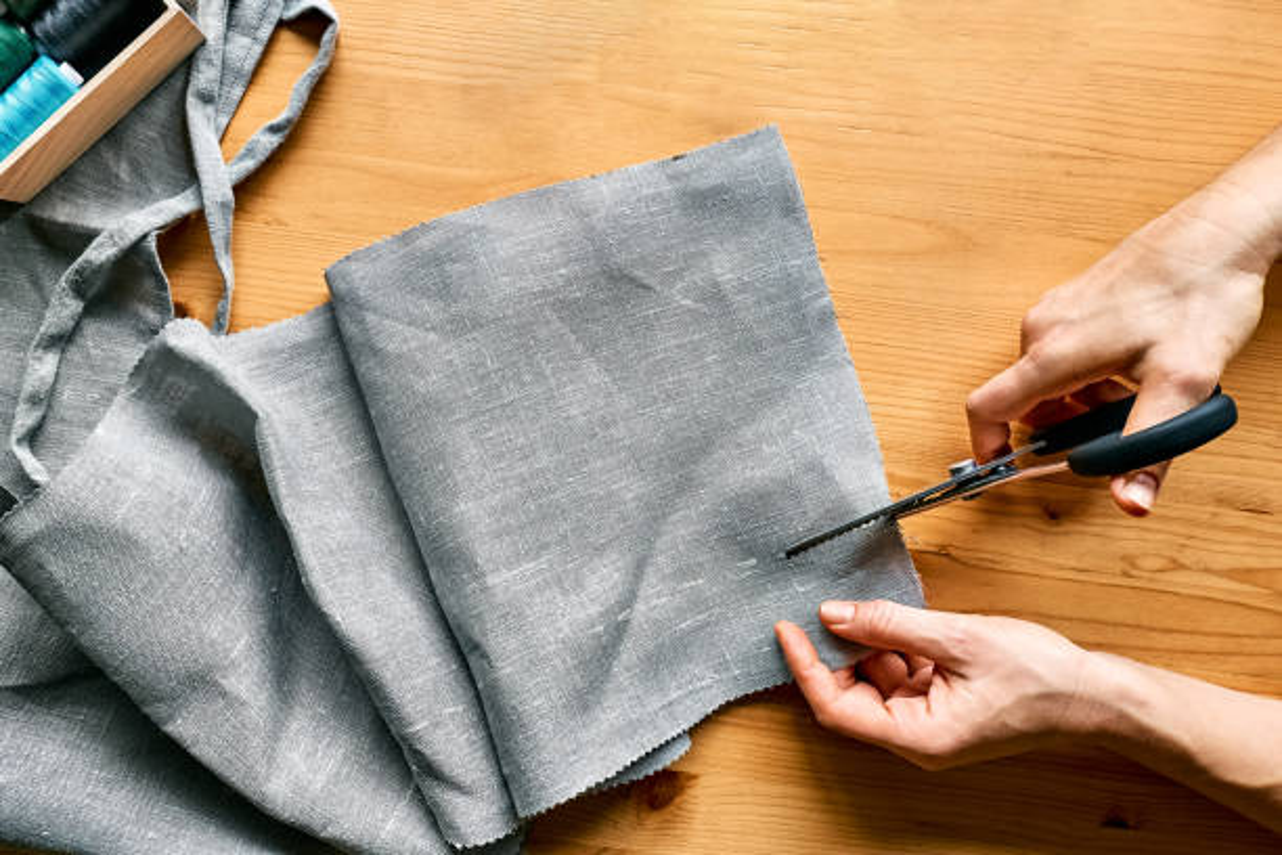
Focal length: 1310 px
Query: How far is the gray linen fabric at (623, 449) from where the picture was taken? Roughly is fine.
Result: 64 cm
Query: Range to the metal scissor blade at (926, 497)? Roughly is fine.
Result: 63 cm
Query: How far is the scissors at (1081, 457) from me, looking through this camera? Roughly is fine.
Result: 58 cm
Query: Distance of the spot at (740, 244) from the lens? Roughly is fine.
Result: 65 cm
Query: Estimate the distance from the camera to the spot at (981, 589). Roughly is fine.
Result: 67 cm
Query: distance camera the spot at (308, 638)
Roughly is fine.
Result: 64 cm
Query: distance camera the spot at (1199, 499)
Roughly is fine.
Result: 67 cm
